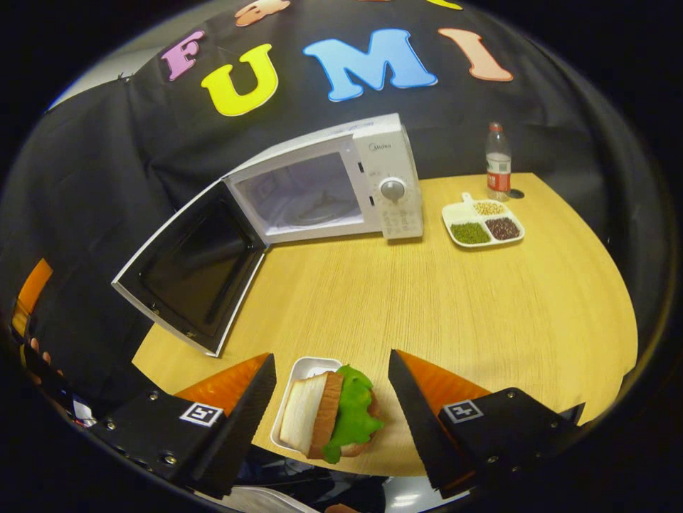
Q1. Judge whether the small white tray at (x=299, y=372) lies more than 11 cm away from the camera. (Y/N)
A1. Y

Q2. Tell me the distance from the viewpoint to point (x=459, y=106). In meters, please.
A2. 0.473 m

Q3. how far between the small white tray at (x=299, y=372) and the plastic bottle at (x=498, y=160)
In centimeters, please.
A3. 59.9 cm

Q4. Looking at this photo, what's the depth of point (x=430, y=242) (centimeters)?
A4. 43.3 cm

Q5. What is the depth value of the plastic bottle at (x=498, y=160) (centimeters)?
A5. 38.5 cm

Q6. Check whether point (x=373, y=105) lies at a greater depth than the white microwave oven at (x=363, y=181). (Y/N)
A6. Y

